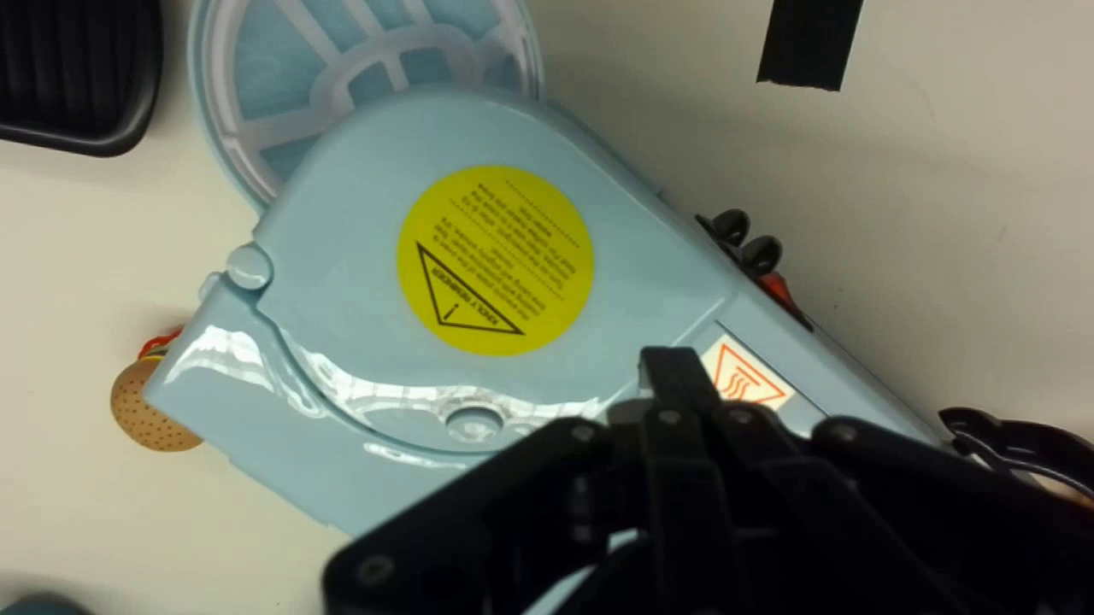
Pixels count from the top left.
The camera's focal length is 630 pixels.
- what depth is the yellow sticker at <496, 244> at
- Its depth is about 208 mm.
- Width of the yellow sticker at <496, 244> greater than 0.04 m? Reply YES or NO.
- YES.
